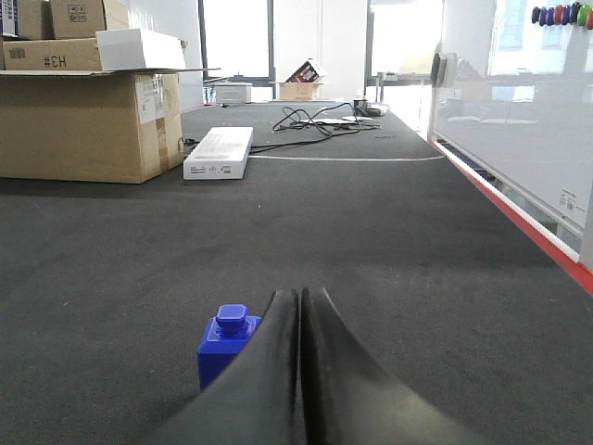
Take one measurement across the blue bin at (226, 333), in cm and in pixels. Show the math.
Actual size ≈ 5.3 cm
Edges: (198, 368), (247, 308)
Size in the image = sqrt((247 - 198)^2 + (368 - 308)^2) = 77 px
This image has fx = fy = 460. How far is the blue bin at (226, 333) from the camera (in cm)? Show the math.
Depth = focal length * actual size / size in the image = 460 * 5.3 / 77 = 31.7 cm
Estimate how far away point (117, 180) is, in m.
1.045
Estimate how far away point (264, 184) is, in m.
1.038
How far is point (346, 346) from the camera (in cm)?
8.9
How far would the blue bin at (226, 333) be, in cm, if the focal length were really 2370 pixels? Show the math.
Depth = focal length * actual size / size in the image = 2370 * 5.3 / 77 = 163.1 cm
